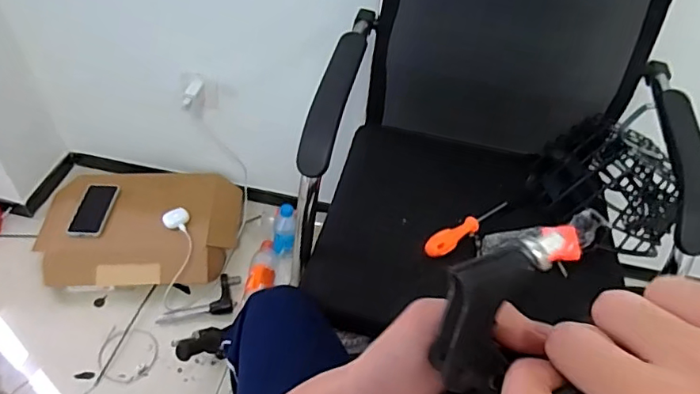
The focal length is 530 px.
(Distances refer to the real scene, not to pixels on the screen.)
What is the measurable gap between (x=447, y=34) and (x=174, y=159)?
1029mm

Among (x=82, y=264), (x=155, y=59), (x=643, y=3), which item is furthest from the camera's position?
(x=155, y=59)

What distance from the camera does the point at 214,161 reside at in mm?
1687

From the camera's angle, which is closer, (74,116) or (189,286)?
(189,286)

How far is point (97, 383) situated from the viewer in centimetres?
108.3

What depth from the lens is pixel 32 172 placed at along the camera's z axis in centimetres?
135.5

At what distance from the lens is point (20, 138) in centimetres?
132.6

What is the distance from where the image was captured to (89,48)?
54.68 inches

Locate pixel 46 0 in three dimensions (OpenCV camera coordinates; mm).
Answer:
(-718, -465, 1249)

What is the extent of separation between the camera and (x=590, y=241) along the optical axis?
78.4cm

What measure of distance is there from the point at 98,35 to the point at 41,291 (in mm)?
667

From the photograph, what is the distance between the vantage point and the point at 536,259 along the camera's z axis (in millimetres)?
214

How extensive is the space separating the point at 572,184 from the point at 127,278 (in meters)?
0.976

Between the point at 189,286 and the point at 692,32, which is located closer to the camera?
the point at 189,286

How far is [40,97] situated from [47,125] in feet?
0.243

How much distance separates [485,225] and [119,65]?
1.137 m

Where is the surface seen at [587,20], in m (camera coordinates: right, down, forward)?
(0.404, -0.299, 0.897)

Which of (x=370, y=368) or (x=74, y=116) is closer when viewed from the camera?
(x=370, y=368)

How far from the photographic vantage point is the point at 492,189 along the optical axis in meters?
0.920

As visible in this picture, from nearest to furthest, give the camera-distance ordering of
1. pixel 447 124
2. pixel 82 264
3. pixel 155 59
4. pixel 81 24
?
pixel 447 124 → pixel 82 264 → pixel 81 24 → pixel 155 59

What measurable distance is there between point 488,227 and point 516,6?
1.286 ft

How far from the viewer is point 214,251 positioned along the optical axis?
125.4cm

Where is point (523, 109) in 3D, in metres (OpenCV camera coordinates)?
(0.329, -0.166, 1.001)
